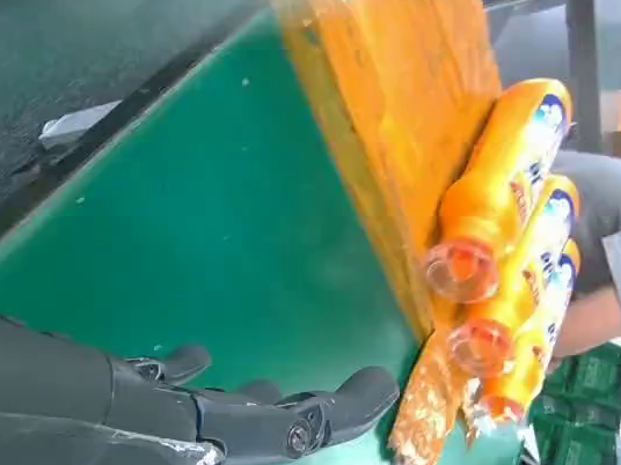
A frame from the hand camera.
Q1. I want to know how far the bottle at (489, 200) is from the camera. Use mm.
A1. 447 mm

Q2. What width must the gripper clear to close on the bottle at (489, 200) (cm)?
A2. 7.7 cm

